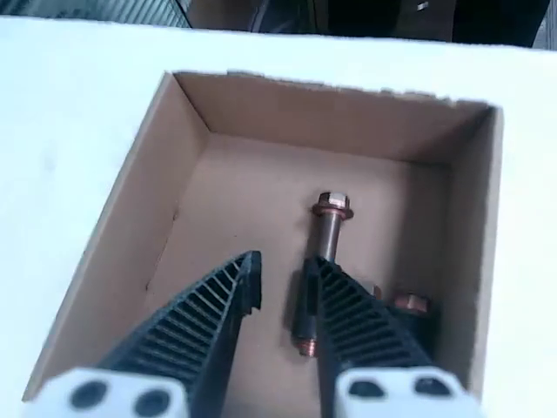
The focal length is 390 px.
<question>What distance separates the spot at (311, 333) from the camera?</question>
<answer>17.6 cm.</answer>
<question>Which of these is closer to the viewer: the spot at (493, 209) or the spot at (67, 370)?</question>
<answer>The spot at (493, 209) is in front.</answer>
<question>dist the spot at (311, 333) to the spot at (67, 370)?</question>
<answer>About 10.3 cm apart.</answer>
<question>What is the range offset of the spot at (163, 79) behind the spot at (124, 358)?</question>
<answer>About 11.0 cm further away.</answer>
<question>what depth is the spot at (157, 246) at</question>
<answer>About 20.9 cm.</answer>
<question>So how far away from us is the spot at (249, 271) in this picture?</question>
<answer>Somewhere near 12.6 cm.</answer>
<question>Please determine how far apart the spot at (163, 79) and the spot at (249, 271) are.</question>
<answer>Around 12.0 cm.</answer>
